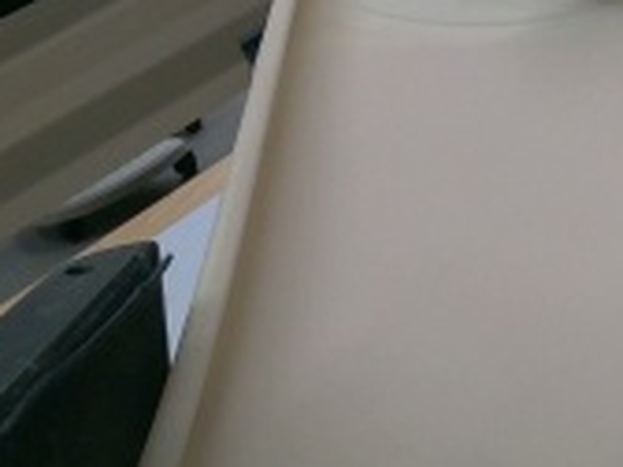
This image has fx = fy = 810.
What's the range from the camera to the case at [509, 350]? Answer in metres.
Looks like 0.096 metres.

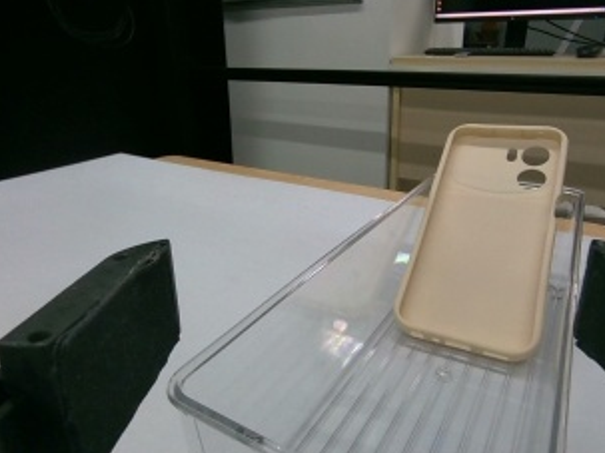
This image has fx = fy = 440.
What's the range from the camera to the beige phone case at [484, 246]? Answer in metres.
Looks like 0.260 metres.

